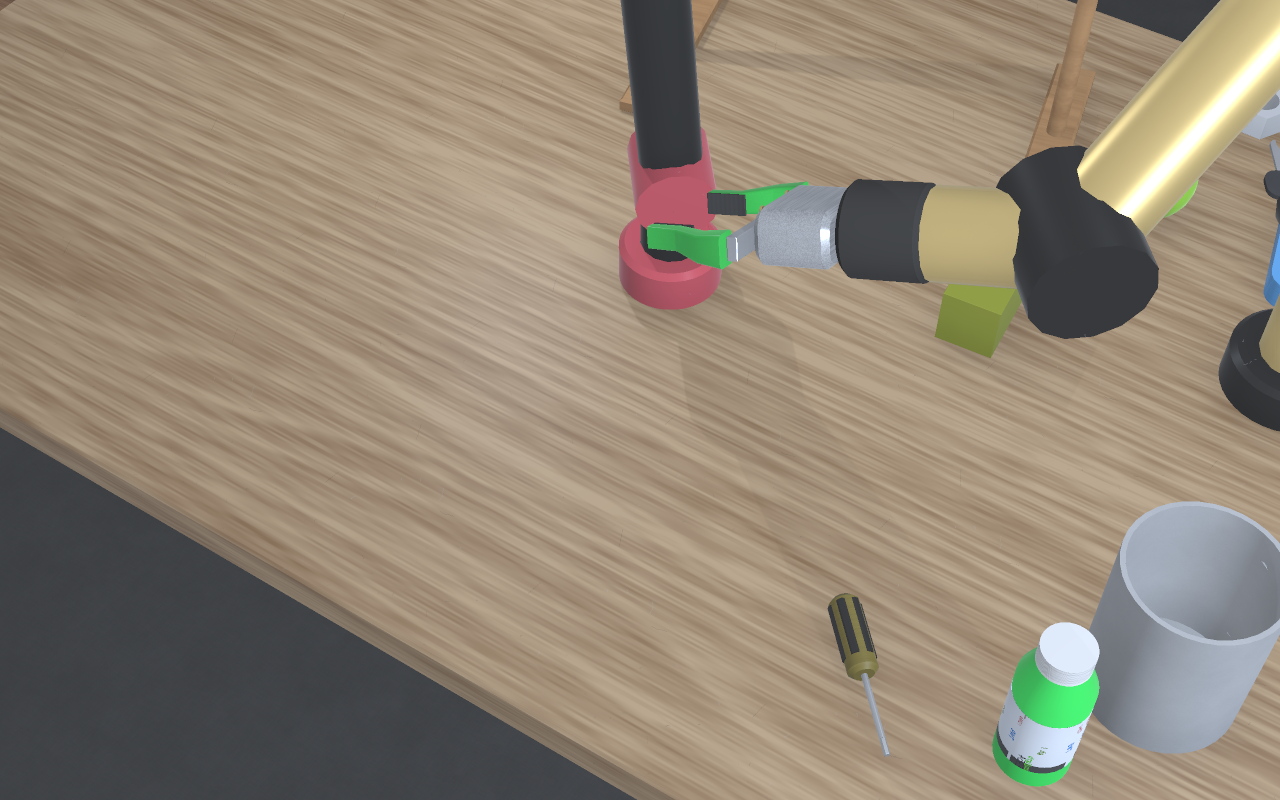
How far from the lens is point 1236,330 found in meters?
1.117

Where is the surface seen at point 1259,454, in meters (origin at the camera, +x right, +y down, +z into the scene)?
(0.392, 0.034, 1.093)

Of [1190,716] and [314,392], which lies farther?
[314,392]

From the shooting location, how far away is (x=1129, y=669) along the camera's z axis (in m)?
0.921

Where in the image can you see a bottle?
(1048,706)

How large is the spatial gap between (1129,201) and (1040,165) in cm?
4.7

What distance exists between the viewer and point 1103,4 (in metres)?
2.543

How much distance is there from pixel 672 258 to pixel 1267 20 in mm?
445

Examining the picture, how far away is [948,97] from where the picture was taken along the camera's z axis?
1314mm

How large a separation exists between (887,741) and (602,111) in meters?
0.555

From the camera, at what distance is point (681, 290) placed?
115.2 cm

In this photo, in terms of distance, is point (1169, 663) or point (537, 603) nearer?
point (1169, 663)

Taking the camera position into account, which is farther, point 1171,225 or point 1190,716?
point 1171,225

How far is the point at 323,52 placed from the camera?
1.345 meters

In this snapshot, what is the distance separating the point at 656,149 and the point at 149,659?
1.007m

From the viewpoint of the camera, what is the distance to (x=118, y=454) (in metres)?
1.089

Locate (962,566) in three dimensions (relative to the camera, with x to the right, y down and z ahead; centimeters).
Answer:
(19.3, 10.0, 103.8)

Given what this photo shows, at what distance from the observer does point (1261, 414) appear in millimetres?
1098
